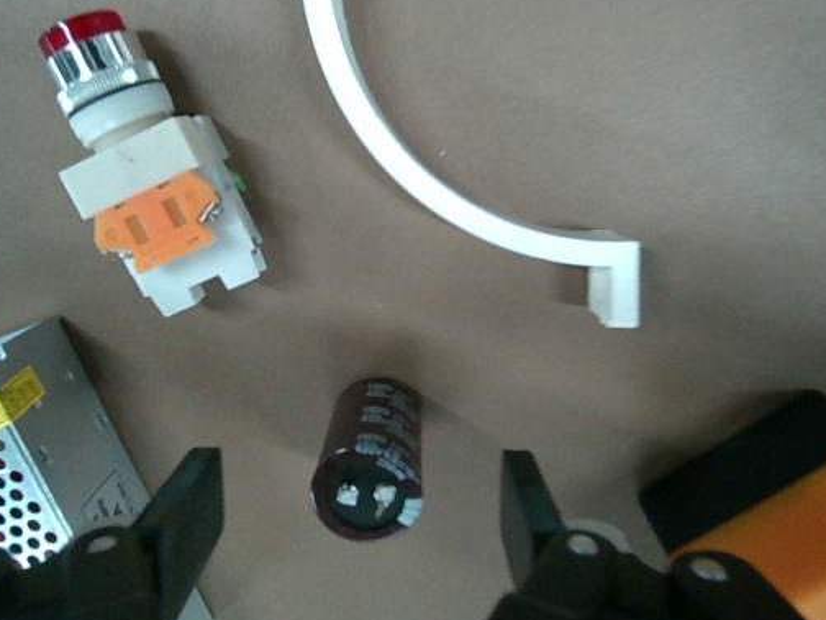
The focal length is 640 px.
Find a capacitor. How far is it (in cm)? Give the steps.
Location: (367, 489)
Opposite edges: (320, 459), (420, 459)
Size in pixels = 420 - 320 = 100 px
True size ~ 2.7 cm
Distance from the camera = focal length * true size / size in pixels = 640 * 2.7 / 100 = 17.3 cm
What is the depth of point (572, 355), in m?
0.20
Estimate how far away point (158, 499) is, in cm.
12.9
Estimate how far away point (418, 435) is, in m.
0.19
